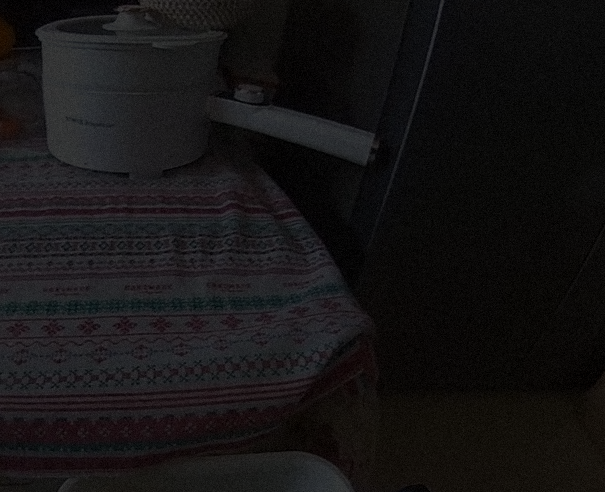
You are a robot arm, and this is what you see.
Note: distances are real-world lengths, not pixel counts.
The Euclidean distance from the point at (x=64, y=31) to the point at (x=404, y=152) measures 42.1cm.
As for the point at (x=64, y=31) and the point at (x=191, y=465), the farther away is the point at (x=64, y=31).
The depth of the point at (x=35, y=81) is 57.5cm.
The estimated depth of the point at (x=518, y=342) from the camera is 78.5cm.
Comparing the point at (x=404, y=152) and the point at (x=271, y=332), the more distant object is the point at (x=404, y=152).
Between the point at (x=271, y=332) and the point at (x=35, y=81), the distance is 49.6cm.
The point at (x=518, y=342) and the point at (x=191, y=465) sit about 65.9cm from each other.
